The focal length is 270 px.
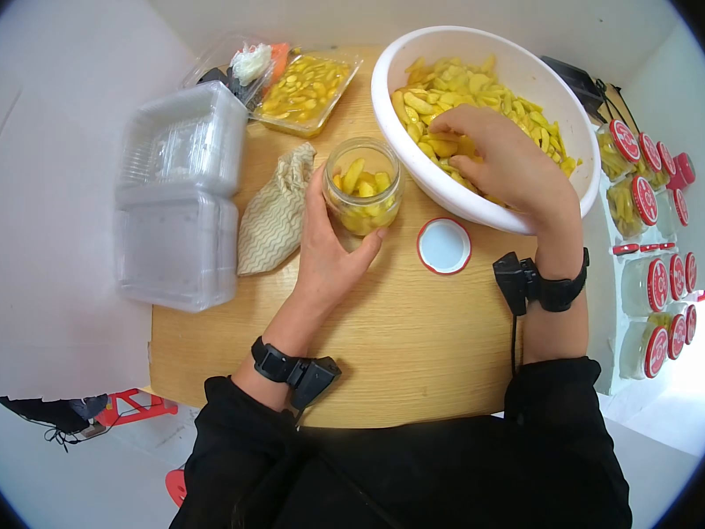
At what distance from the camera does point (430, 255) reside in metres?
0.333

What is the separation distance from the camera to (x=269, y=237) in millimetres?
321

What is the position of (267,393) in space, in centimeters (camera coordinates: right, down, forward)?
(-9.4, 14.6, 27.2)

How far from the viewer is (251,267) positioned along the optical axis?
323 millimetres

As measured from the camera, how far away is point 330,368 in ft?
0.921

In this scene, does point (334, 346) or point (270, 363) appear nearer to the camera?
point (270, 363)

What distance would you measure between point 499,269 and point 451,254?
0.295ft

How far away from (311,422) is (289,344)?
0.435 ft

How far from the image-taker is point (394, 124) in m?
0.231

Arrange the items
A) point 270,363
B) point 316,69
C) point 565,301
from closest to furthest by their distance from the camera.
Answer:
point 565,301 → point 270,363 → point 316,69

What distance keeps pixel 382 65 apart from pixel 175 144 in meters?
0.294

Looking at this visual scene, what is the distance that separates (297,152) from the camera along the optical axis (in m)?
0.343

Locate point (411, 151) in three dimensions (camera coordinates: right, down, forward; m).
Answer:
(0.054, -0.101, 0.227)

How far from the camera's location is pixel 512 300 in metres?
0.255

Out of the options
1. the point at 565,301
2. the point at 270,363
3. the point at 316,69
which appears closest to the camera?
the point at 565,301

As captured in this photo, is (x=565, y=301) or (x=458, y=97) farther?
(x=458, y=97)

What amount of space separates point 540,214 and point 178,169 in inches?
16.15

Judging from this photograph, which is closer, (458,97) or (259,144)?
(458,97)

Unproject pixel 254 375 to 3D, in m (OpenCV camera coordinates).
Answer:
(-0.108, 0.125, 0.271)

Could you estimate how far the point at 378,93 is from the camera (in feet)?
0.786

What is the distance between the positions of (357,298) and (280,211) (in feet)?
0.472

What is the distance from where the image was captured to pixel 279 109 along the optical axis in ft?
1.128

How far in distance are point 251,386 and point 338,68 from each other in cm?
46.5
